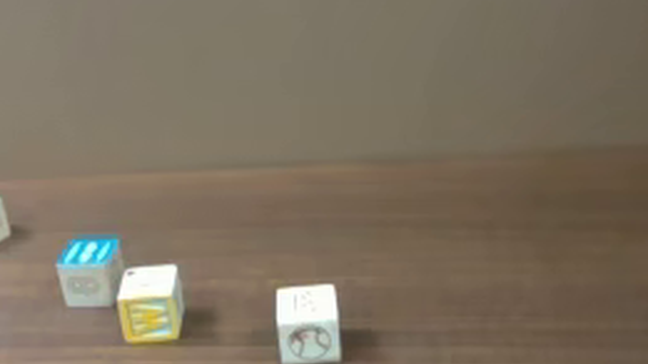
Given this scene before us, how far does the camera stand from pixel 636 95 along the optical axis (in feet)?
2.012

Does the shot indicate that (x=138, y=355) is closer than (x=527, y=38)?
Yes

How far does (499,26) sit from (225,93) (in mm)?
210

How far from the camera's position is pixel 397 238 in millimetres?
522

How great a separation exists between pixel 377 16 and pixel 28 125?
29.1 cm

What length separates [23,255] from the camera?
21.14 inches

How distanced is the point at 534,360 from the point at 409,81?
27.2 cm

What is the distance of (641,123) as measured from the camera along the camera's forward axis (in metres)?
0.622

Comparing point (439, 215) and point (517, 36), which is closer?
point (439, 215)

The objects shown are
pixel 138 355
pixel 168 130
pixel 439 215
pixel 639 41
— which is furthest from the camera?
pixel 168 130

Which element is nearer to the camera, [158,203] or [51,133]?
[158,203]

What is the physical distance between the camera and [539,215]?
0.537 meters

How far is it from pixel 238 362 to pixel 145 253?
0.468 feet

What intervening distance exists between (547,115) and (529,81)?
32 mm

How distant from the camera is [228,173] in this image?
634mm

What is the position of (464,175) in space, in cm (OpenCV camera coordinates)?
(10.2, -0.5, 59.8)

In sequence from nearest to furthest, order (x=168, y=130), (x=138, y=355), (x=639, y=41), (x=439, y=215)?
(x=138, y=355), (x=439, y=215), (x=639, y=41), (x=168, y=130)

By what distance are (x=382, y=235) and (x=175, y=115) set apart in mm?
207

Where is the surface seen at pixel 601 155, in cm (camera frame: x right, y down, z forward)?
(20.7, -2.0, 61.4)

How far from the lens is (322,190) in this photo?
593 millimetres

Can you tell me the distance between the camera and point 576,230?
513 mm

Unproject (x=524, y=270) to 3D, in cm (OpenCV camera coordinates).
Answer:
(11.6, 5.2, 47.7)

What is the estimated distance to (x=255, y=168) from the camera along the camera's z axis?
0.640 meters
